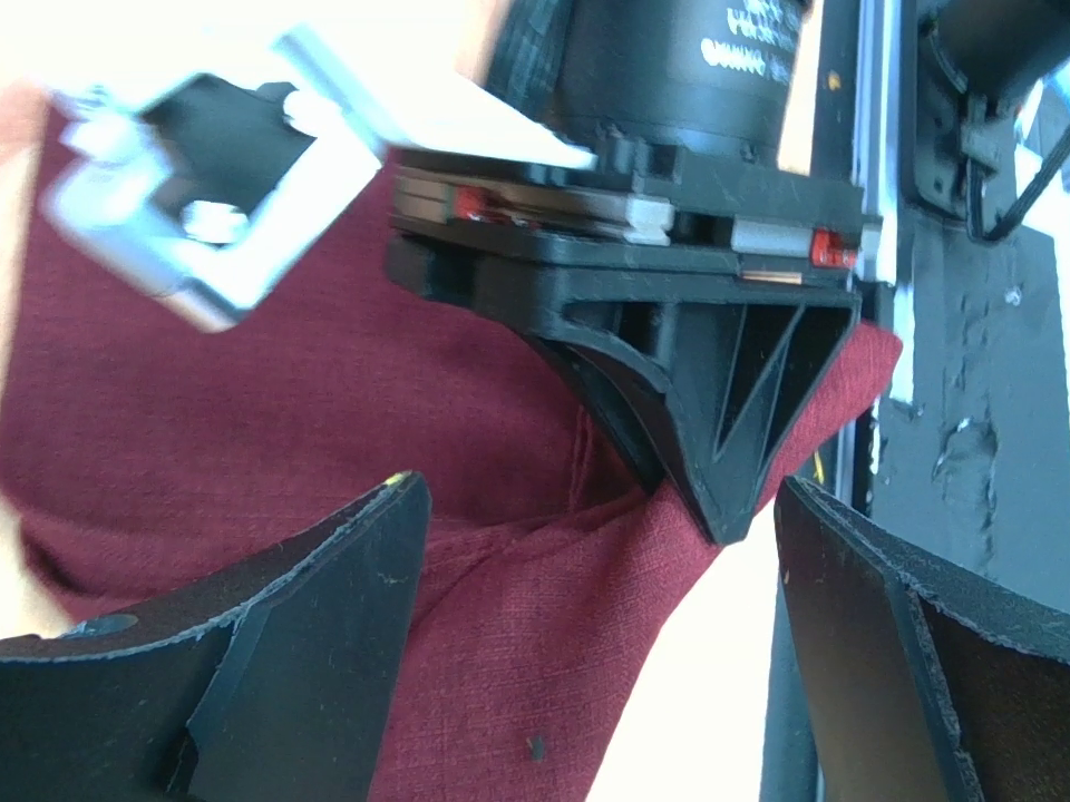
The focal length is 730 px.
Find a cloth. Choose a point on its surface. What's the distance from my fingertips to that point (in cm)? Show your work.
Where the fingertips would meet: at (600, 500), depth ≈ 14.9 cm
Cloth: at (185, 438), depth ≈ 19.3 cm
Forward = object depth - fingertip depth = 19.3 - 14.9 = 4.4 cm
Right of the fingertips ≈ -11.2 cm
Down from the fingertips ≈ -1.1 cm
Straight-line distance = sqrt(forward^2 + right^2 + down^2) = sqrt(4.4^2 + (-11.2)^2 + (-1.1)^2) = 12.1 cm
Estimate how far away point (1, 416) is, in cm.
17.8
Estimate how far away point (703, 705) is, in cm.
23.4
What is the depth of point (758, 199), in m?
0.138
